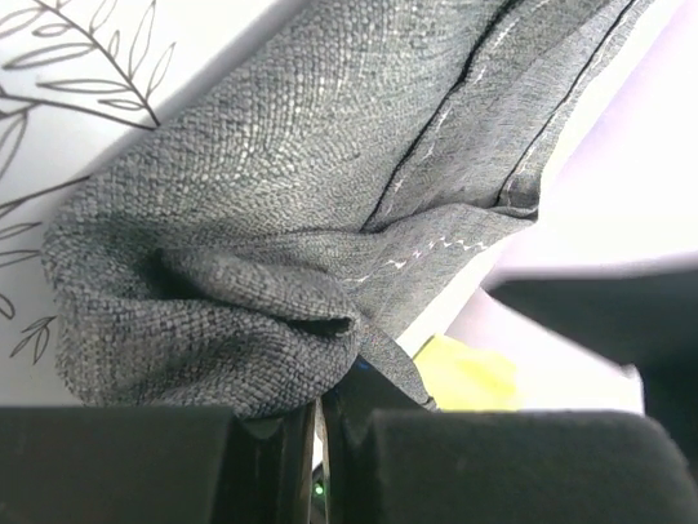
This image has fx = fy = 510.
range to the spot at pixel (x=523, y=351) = 26.1 in.
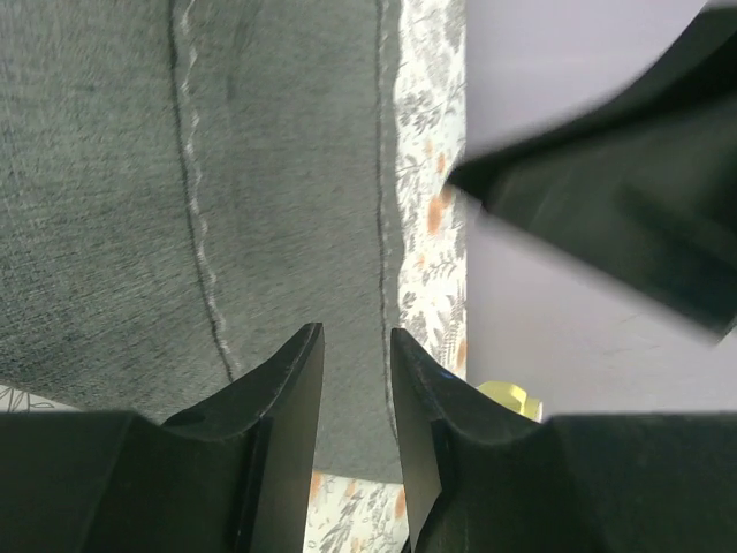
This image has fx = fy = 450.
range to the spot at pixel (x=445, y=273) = 20.4 in.
